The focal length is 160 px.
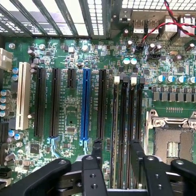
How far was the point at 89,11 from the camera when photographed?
152mm

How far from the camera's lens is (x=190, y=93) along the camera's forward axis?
0.204 metres

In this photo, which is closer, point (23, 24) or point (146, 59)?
point (23, 24)

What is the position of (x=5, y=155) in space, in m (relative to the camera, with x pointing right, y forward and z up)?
(-0.121, 0.212, -0.076)

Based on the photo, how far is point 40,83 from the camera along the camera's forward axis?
0.208 m

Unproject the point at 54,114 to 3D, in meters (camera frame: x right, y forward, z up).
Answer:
(-0.056, 0.208, -0.021)

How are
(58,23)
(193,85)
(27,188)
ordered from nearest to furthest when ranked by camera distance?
1. (27,188)
2. (58,23)
3. (193,85)

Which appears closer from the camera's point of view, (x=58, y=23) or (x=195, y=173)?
(x=195, y=173)

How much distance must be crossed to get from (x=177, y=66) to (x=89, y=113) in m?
0.131

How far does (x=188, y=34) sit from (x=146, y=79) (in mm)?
69

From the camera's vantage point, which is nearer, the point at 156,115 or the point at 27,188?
the point at 27,188

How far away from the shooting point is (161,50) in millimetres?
210

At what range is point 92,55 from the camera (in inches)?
8.48

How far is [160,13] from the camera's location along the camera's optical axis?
18.0 centimetres

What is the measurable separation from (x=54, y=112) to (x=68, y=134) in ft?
0.115

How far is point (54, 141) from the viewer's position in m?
0.200

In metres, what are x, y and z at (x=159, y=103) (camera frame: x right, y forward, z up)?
(0.080, 0.207, -0.007)

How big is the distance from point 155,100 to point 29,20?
0.174 m

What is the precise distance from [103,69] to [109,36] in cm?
4.4

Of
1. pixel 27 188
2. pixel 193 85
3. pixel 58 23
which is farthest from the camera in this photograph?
pixel 193 85

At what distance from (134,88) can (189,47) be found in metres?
0.087

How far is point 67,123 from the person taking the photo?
0.214m

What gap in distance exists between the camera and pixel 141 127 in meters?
0.205
